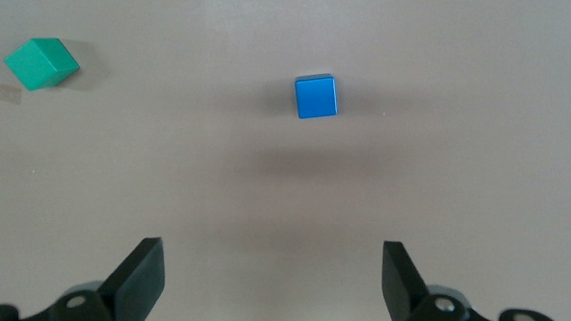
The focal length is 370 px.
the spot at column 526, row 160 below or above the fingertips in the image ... above
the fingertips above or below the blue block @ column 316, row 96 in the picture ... below
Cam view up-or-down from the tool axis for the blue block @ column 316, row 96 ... up
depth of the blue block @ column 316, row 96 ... 47.5 centimetres
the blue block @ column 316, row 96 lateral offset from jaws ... right by 3.3 centimetres
